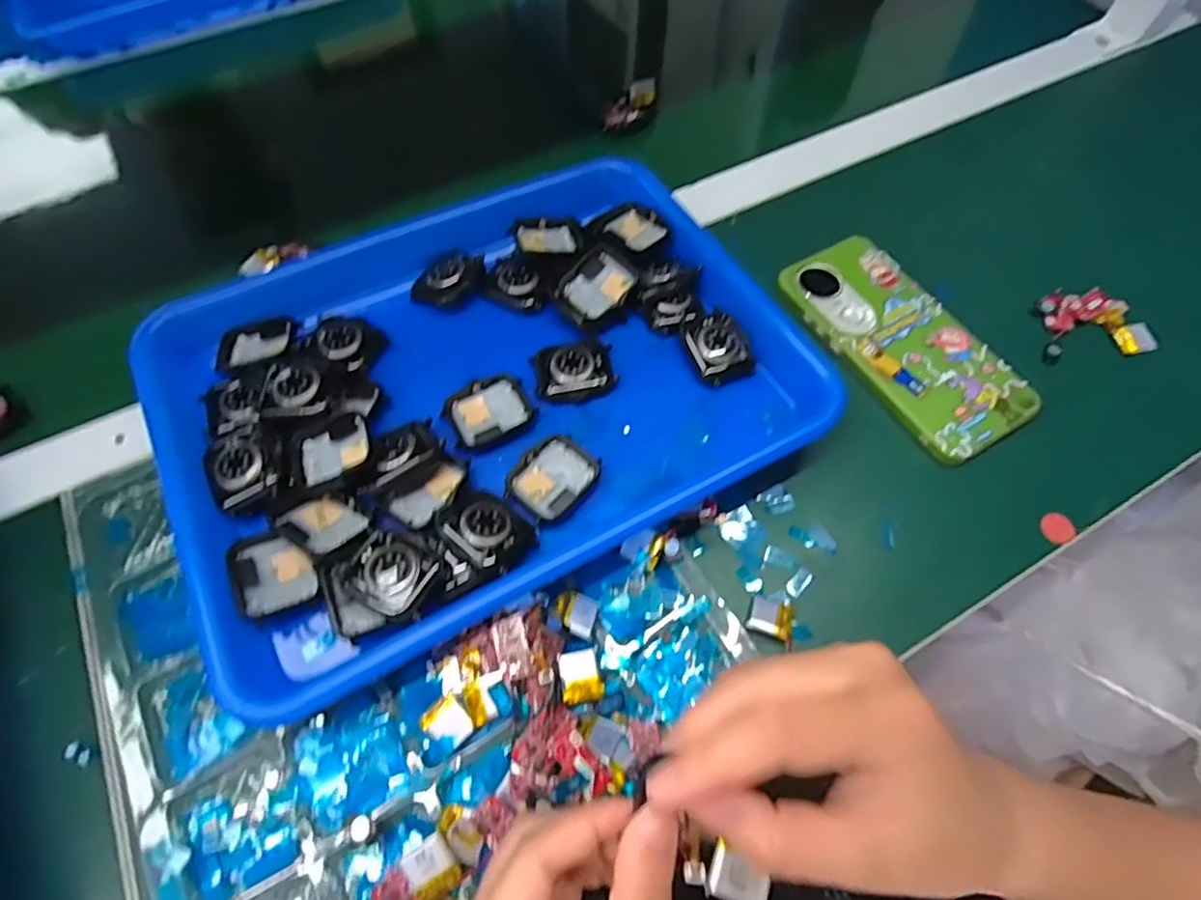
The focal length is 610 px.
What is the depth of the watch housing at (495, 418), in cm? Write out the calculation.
Edges: (453, 430), (524, 392)
True span ≈ 4.3 cm
Span in the image = √((524 − 453)² + (430 − 392)²) = 81 px
Distance = focal length × true span / span in the image = 610 × 4.3 / 81 = 32.4 cm
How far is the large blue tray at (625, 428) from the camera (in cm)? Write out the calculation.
Edges: (205, 671), (830, 358)
True span ≈ 39.4 cm
Span in the image = √((830 − 205)² + (671 − 358)²) = 699 px
Distance = focal length × true span / span in the image = 610 × 39.4 / 699 = 34.4 cm
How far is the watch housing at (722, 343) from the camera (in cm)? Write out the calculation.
Edges: (706, 313), (732, 381)
True span ≈ 4.2 cm
Span in the image = √((732 − 706)² + (381 − 313)²) = 73 px
Distance = focal length × true span / span in the image = 610 × 4.2 / 73 = 35.1 cm
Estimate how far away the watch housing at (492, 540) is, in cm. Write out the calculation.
Edges: (453, 503), (517, 564)
True span ≈ 4.3 cm
Span in the image = √((517 − 453)² + (564 − 503)²) = 88 px
Distance = focal length × true span / span in the image = 610 × 4.3 / 88 = 29.8 cm
